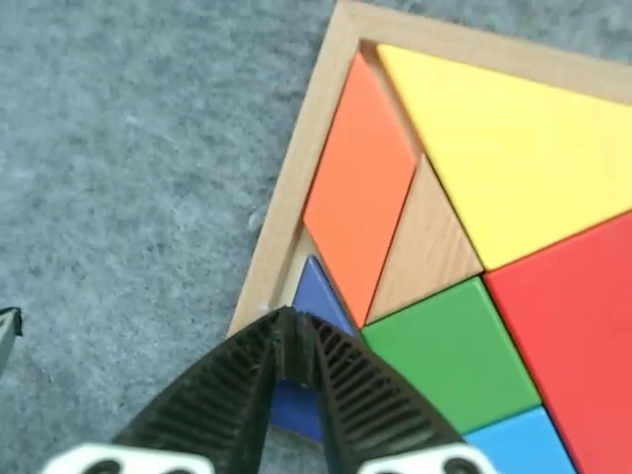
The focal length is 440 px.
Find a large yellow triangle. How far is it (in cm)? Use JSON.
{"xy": [504, 168], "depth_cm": 11.4}
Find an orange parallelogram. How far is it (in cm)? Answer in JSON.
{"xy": [360, 189], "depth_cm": 12.4}
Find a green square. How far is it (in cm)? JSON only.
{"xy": [449, 356], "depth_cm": 11.6}
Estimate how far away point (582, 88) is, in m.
0.111
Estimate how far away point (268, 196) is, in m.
0.139
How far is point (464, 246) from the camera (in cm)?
11.7
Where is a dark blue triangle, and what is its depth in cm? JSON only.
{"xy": [318, 290], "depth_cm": 12.8}
